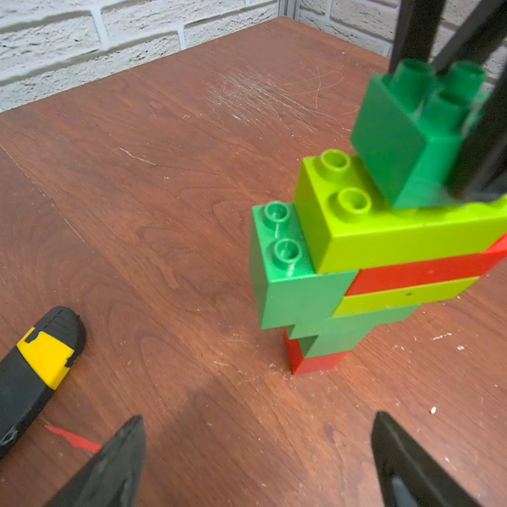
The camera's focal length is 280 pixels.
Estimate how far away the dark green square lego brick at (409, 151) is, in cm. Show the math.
True span ≈ 3.7 cm
Edge pixels: (398, 208), (428, 64)
Span in pixels = √((428 − 398)² + (208 − 64)²) = 147 px
Depth = focal length × true span / span in pixels = 280 × 3.7 / 147 = 7.0 cm
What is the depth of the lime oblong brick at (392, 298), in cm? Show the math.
True span ≈ 5.4 cm
Edge pixels: (336, 308), (470, 285)
Span in pixels = √((470 − 336)² + (308 − 285)²) = 136 px
Depth = focal length × true span / span in pixels = 280 × 5.4 / 136 = 11.1 cm
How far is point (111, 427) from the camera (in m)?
0.18
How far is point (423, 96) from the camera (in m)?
0.07
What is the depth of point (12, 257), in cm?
24.7
